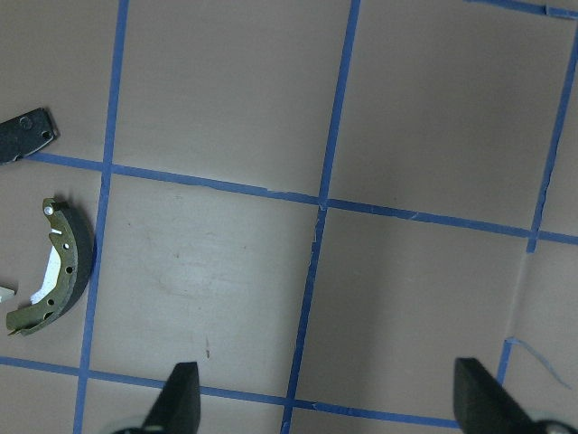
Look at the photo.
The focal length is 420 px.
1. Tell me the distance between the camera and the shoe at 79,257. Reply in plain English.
That's 0.443 m.
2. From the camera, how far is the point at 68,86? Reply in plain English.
Around 0.444 m.
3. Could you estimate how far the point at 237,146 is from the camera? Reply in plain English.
Estimated at 0.455 m.
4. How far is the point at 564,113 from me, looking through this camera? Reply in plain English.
0.458 m.
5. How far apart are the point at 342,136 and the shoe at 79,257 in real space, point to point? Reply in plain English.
The distance is about 0.310 m.
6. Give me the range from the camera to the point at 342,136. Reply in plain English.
It's 0.456 m away.
